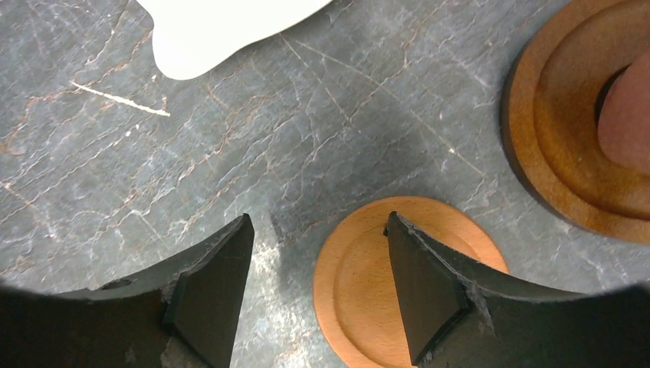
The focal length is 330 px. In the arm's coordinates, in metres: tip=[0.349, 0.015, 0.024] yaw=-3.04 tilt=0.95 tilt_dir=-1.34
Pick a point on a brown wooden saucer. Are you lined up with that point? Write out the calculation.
Brown wooden saucer: pixel (355, 294)
Where the gripper would land if it went straight down: (325, 220)
Error right in the image ≈ 0.015 m
Error up in the image ≈ -0.036 m
Image right, in the arm's axes = (cos(yaw), sin(yaw)) = (cos(-3.04), sin(-3.04)) = (-0.995, -0.101)
Image up, in the arm's axes = (-sin(yaw), cos(yaw)) = (0.101, -0.995)
Move = error right × image right + error up × image up = 0.015 × (-0.995, -0.101) + (-0.036) × (0.101, -0.995) = (-0.019, 0.034) m
Goal = tip + move = (0.349, 0.015) + (-0.019, 0.034) = (0.330, 0.049) m
Distance to move = √((-0.019)² + 0.034²) = 0.039 m
Lined up (within 0.02 m)? 0.039 ≥ 0.02, so no
